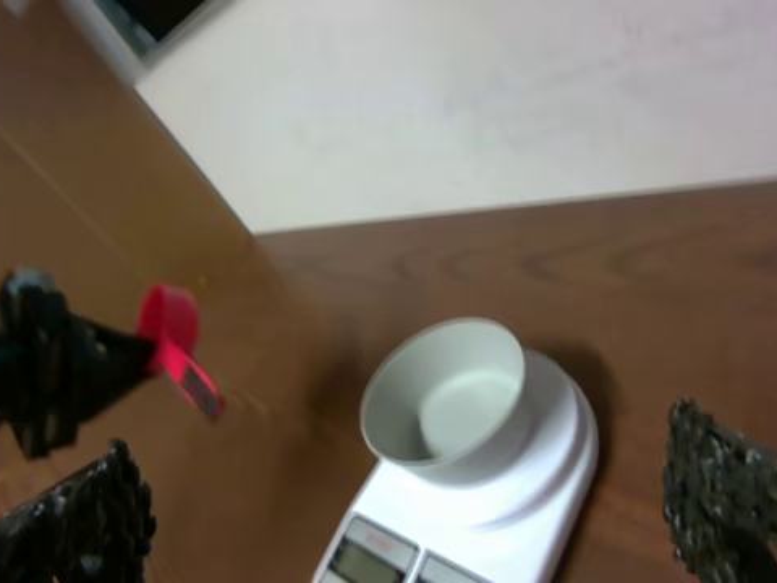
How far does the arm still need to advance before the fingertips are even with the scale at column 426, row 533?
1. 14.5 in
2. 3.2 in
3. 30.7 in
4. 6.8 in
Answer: 4
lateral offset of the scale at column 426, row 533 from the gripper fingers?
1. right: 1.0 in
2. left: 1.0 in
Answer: 1
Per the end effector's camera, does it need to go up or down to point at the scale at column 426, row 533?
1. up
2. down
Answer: 2
